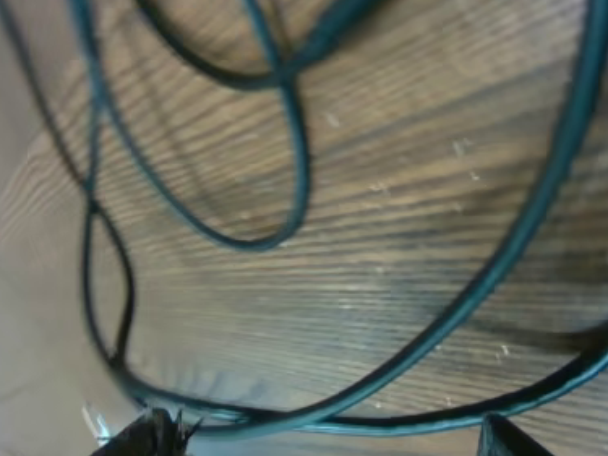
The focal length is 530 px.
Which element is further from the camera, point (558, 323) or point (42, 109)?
point (42, 109)

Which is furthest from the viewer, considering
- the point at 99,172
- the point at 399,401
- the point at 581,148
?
the point at 99,172

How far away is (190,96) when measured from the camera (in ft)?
0.576

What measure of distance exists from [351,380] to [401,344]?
40 millimetres

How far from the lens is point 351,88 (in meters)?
0.122

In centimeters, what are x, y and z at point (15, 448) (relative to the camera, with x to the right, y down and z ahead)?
(-41.1, 31.5, 76.0)

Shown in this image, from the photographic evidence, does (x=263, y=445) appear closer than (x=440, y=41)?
No

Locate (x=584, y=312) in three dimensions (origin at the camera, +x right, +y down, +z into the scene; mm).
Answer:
(57, 17, 103)

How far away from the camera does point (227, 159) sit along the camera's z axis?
17.7 cm

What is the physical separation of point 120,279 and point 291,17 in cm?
25.7

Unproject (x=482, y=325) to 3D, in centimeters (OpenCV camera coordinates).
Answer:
(4.4, 2.4, 12.6)

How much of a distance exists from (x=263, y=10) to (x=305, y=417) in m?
0.163

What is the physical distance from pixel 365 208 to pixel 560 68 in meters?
0.062

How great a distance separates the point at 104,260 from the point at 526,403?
289mm

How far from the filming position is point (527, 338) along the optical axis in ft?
0.384

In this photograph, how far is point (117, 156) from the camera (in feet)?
0.810

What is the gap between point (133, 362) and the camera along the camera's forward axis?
43.0 centimetres

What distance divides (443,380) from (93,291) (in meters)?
0.336

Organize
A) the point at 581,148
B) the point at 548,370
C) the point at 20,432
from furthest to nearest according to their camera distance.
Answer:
the point at 20,432 → the point at 548,370 → the point at 581,148

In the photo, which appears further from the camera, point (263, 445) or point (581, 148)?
point (263, 445)

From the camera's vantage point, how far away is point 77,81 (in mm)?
240

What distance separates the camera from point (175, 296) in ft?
0.916

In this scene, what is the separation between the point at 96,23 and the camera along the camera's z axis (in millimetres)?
201
